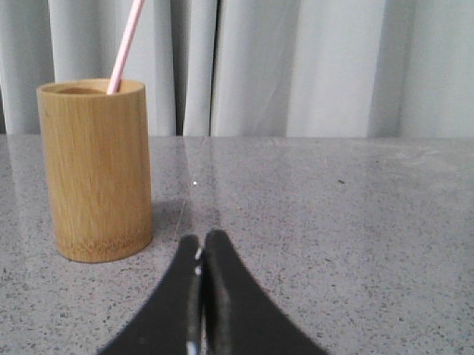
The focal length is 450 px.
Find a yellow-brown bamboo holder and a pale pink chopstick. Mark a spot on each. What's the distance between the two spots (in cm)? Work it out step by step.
Yellow-brown bamboo holder: pixel (96, 169), depth: about 32.7 cm
Pale pink chopstick: pixel (128, 32), depth: about 38.7 cm
Difference across the image: about 11.3 cm
Depth difference = 38.7 - 32.7 = 6.0 cm
Distance = sqrt(difference across the image^2 + depth difference^2) = sqrt(11.3^2 + 6.0^2) = 12.8 cm
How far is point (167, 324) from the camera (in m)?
0.074
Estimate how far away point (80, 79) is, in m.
0.706
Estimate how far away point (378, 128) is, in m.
0.692
